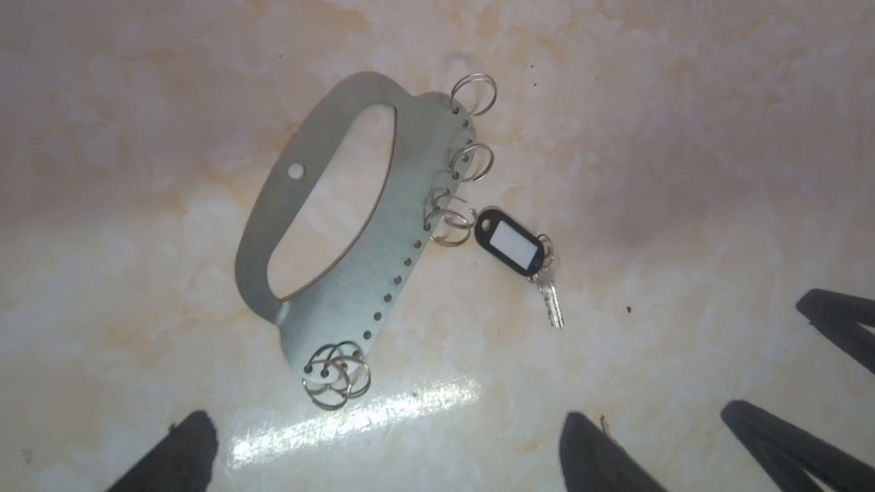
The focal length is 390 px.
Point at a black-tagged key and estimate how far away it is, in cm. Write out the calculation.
Location: (501, 237)
Endpoints: (477, 218), (542, 266)
Size in pixels = √((542 − 477)² + (266 − 218)²) = 81 px
Real size ≈ 4.8 cm
Depth = focal length × real size ÷ size in pixels = 390 × 4.8 ÷ 81 = 23.1 cm
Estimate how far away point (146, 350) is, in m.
0.165
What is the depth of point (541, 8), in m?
0.220
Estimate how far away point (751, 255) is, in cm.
29.5
